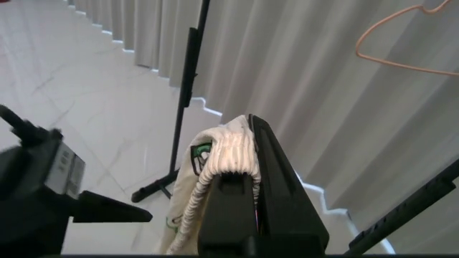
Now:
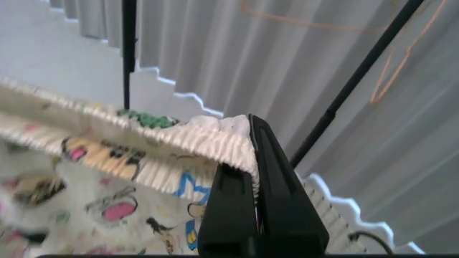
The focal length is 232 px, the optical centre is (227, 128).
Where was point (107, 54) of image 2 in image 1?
[158, 84]
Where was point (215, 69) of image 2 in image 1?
[265, 104]
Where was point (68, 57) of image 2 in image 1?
[122, 85]
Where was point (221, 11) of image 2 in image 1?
[277, 47]
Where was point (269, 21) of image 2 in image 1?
[331, 59]
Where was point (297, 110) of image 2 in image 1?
[358, 154]
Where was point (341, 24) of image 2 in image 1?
[422, 64]
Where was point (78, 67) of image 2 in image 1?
[130, 95]
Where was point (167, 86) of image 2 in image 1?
[213, 116]
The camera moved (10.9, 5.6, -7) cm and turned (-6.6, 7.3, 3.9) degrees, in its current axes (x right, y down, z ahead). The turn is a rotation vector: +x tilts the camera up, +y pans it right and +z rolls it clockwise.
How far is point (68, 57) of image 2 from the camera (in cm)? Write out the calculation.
Match in image 1: (122, 85)
Lens distortion: small
Without the rotation = (122, 85) rotated by (6.6, -7.3, -3.9) degrees = (76, 62)
Parallax in x = 76 − 68 = 8 px, too small to triangulate
Depth by eye ≈ 156.0 cm
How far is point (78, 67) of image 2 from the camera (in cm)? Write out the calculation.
Match in image 1: (130, 95)
Lens distortion: small
Without the rotation = (130, 95) rotated by (6.6, -7.3, -3.9) degrees = (87, 72)
Parallax in x = 87 − 78 = 9 px, too small to triangulate
Depth by eye ≈ 152.9 cm
